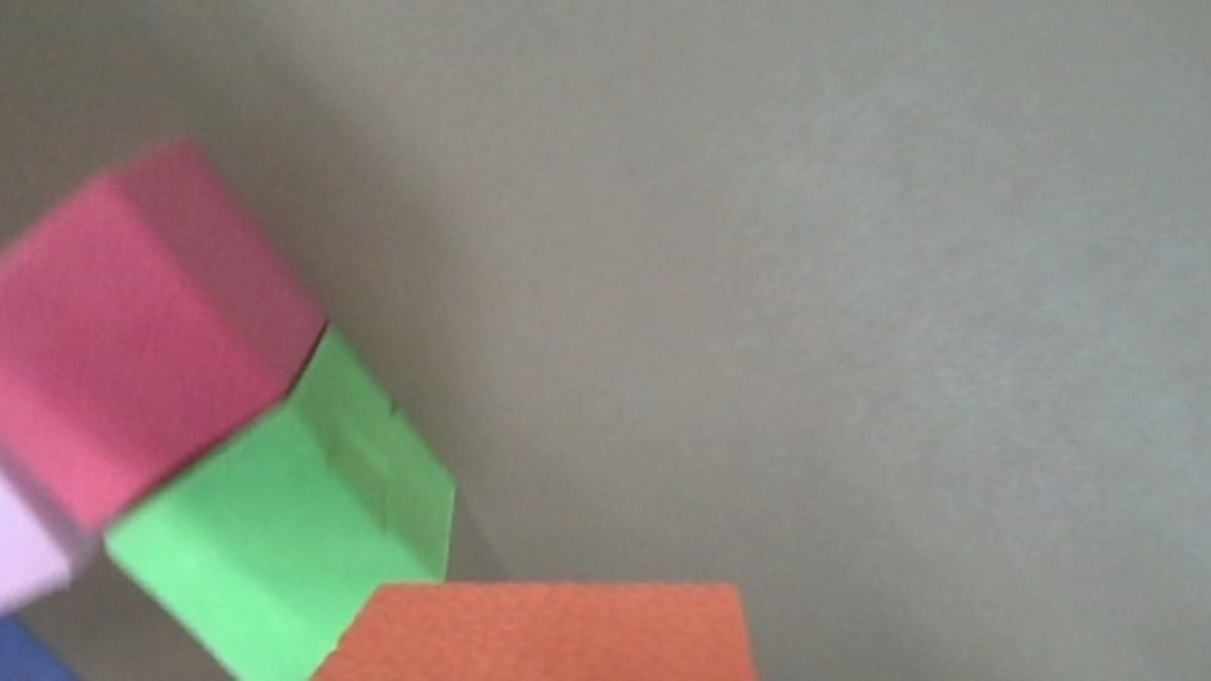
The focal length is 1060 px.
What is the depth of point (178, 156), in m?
0.261
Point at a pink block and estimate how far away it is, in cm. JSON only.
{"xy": [140, 325], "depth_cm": 22.9}
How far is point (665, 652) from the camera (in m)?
0.151
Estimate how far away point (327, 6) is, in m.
0.257
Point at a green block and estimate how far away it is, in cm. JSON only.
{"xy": [319, 508], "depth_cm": 24.9}
